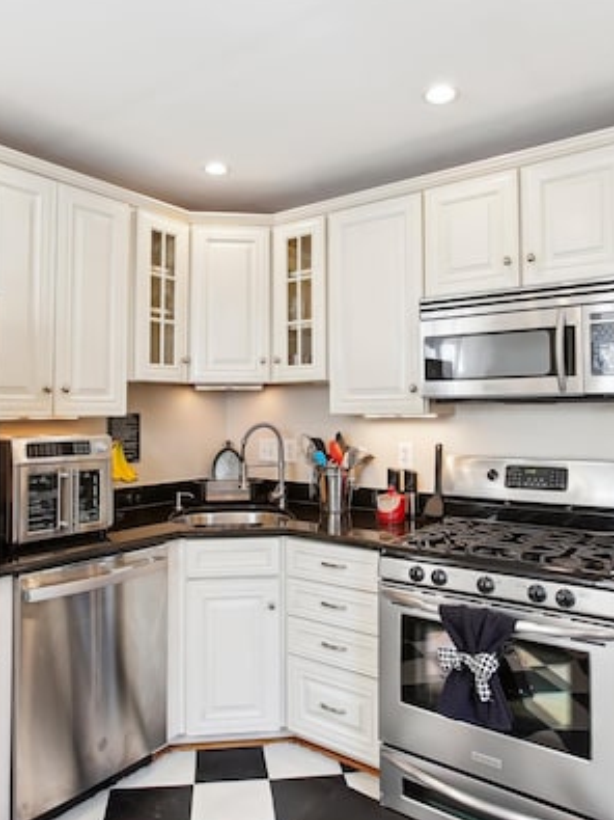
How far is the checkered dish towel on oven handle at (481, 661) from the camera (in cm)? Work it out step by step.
Endpoints: (477, 606), (474, 724)
Actual size ~ 37.2 cm
Size in pixels = sqrt((477 - 474)**2 + (724 - 606)**2) = 118 px
Focal length ~ 620 px
Depth = focal length * actual size / size in pixels = 620 * 37.2 / 118 = 195.5 cm
